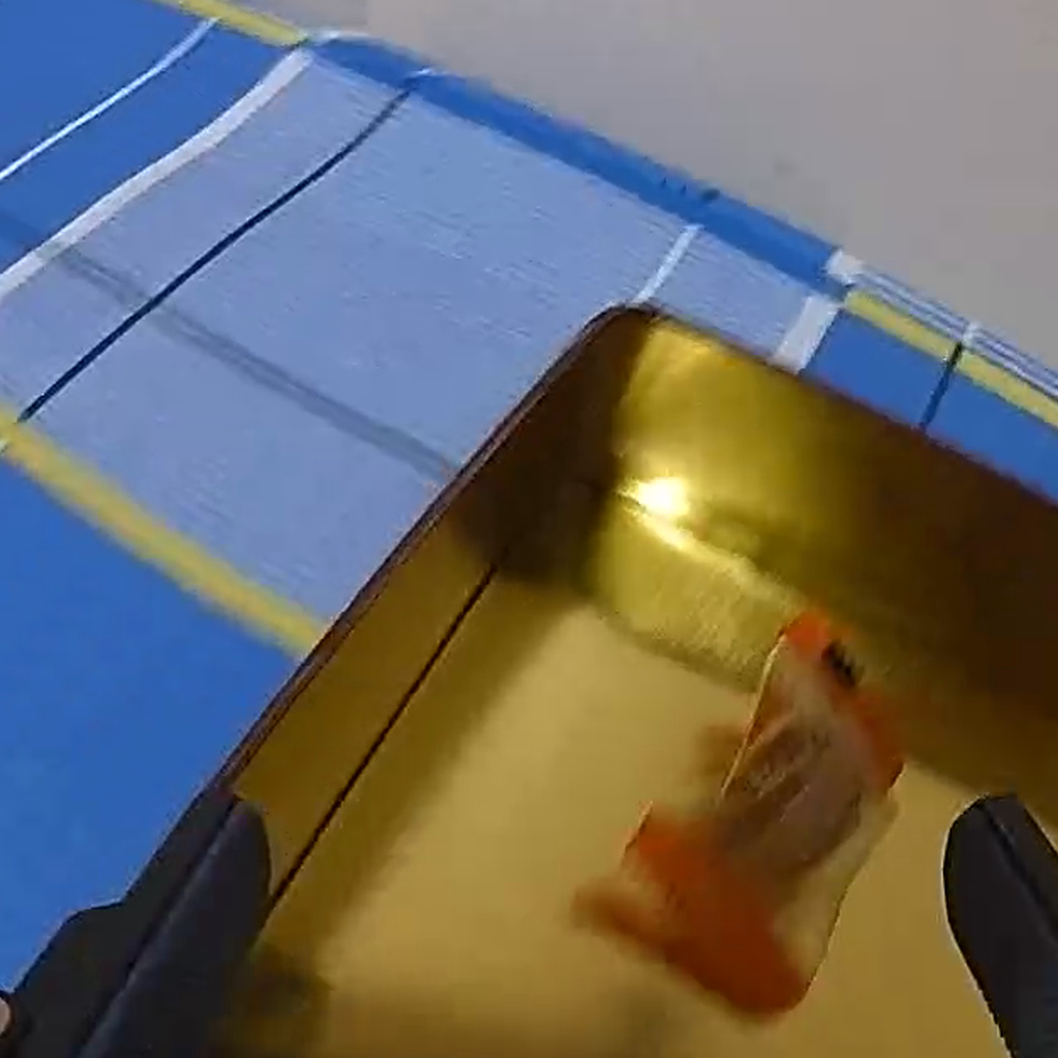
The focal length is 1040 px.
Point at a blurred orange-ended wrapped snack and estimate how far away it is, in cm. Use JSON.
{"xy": [766, 830], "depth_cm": 16.4}
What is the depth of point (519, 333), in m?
0.241
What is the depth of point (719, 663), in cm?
20.0
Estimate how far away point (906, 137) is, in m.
0.282
